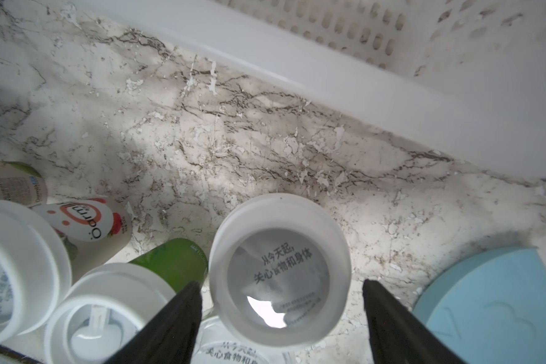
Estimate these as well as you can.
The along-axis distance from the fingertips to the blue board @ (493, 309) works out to 4.5 cm.
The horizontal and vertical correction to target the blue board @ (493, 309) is 17.4 cm to the right and 7.7 cm down.
